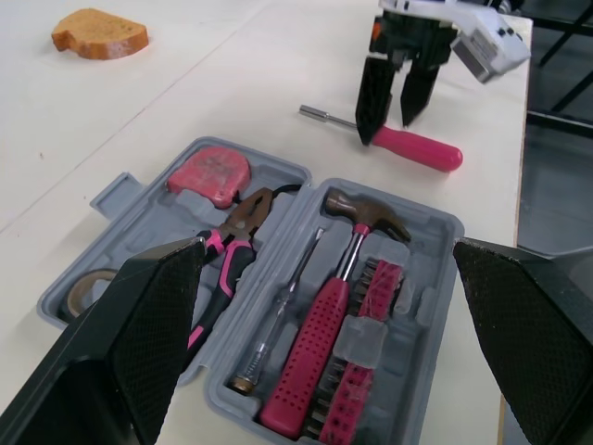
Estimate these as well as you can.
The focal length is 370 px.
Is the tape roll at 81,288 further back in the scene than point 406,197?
no
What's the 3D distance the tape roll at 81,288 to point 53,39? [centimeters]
37.9 centimeters
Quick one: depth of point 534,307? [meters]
0.069 meters
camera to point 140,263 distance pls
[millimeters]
75 millimeters
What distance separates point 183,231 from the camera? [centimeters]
28.2 centimeters
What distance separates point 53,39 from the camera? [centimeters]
45.4 centimeters
